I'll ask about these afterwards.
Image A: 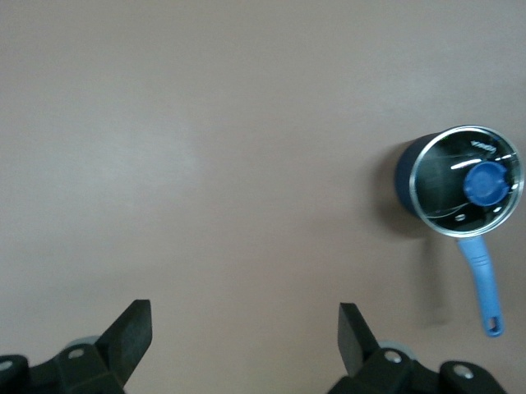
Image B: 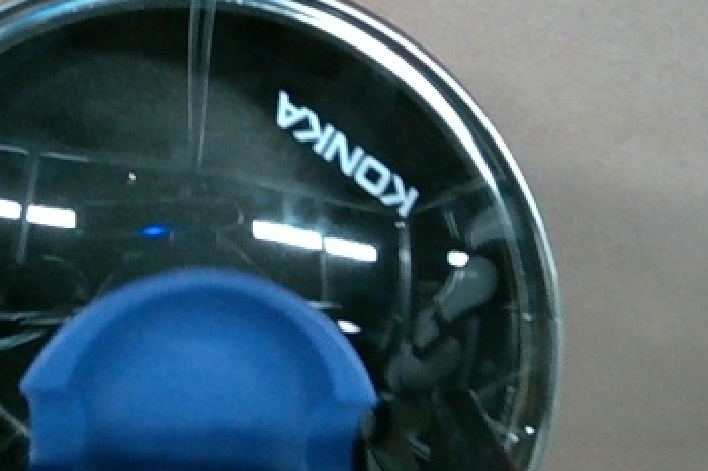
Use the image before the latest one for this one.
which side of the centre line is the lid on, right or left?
right
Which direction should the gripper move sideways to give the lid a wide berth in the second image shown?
right
